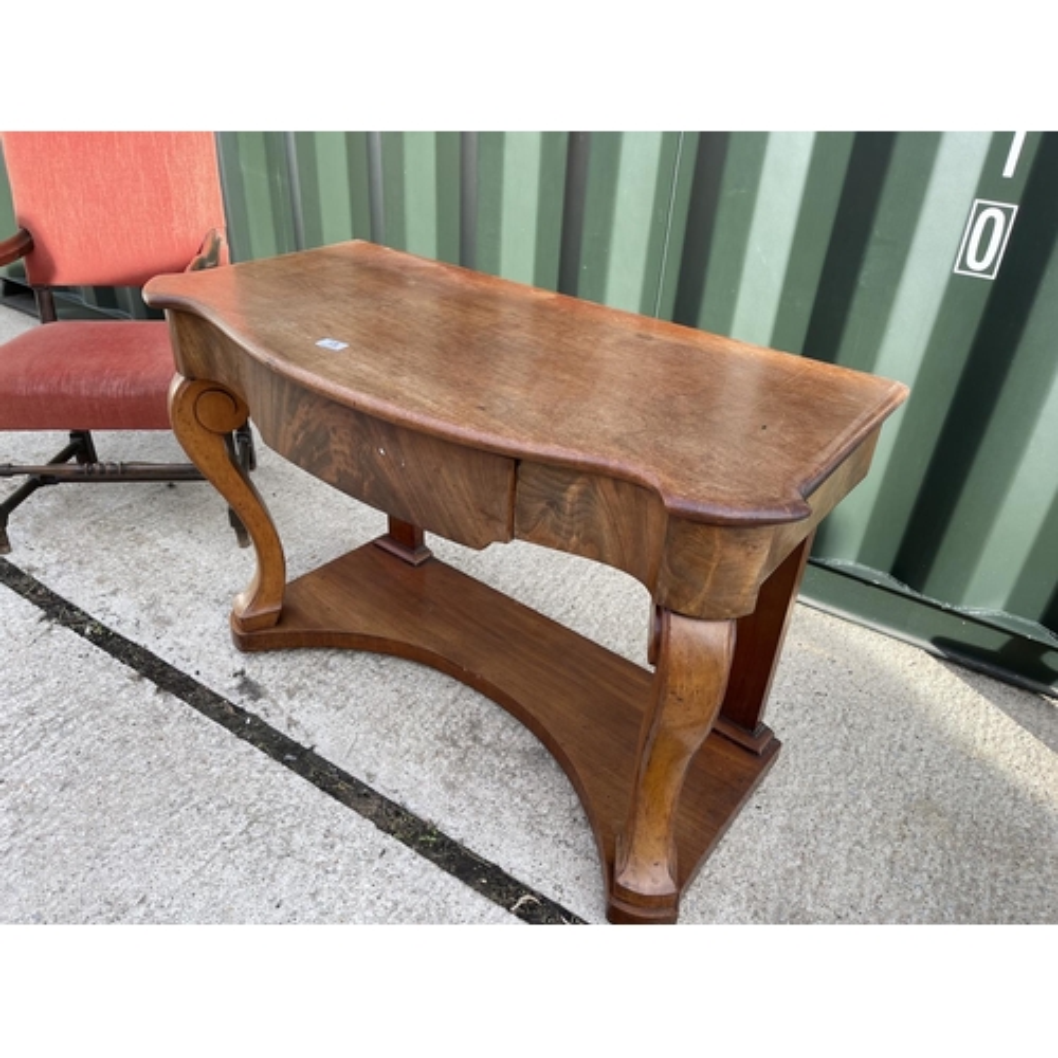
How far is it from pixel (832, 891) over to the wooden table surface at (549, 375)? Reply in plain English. About 0.92 meters.
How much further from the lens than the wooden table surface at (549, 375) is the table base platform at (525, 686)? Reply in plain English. It's 0.46 meters farther away.
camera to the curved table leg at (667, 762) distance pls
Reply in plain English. The depth is 1.59 meters.
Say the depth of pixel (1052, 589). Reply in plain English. It's roughly 2.25 meters from the lens.
